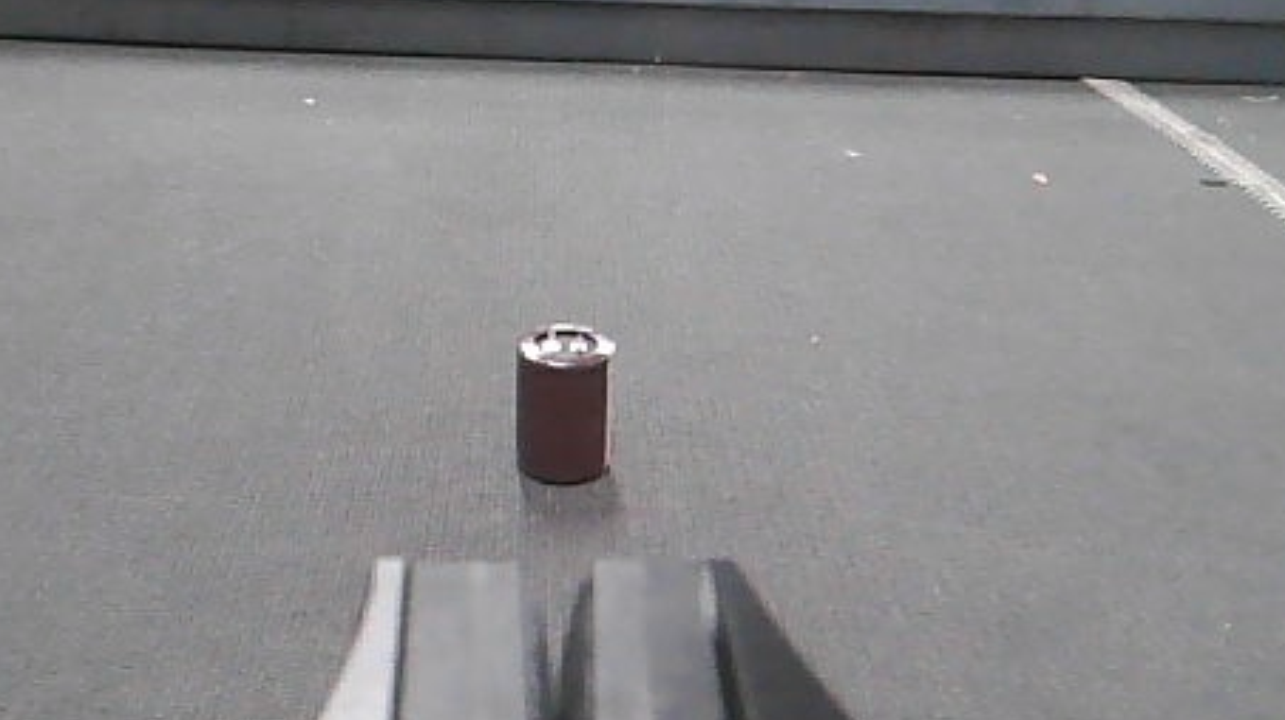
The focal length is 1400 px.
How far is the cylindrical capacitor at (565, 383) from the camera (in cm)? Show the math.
Real span ≈ 5.0 cm
Endpoints: (565, 324), (565, 483)
Apparent span = 483 − 324 = 159 px
Distance from the camera = focal length × real span / apparent span = 1400 × 5.0 / 159 = 44.0 cm
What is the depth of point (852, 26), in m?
0.927
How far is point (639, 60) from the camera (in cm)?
91.9
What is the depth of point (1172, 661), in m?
0.368
